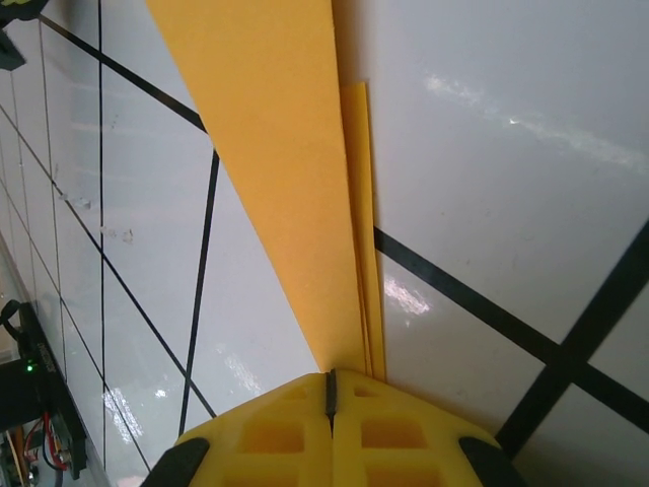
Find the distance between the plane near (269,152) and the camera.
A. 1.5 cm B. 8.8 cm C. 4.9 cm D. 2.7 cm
B

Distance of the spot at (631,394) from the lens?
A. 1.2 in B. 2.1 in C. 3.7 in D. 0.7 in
B

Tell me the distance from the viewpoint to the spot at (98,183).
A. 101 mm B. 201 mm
B

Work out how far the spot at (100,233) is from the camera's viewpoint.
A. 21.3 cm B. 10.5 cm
A

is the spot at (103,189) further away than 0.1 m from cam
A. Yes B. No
A

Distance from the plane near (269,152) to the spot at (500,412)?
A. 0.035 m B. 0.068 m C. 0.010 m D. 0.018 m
B

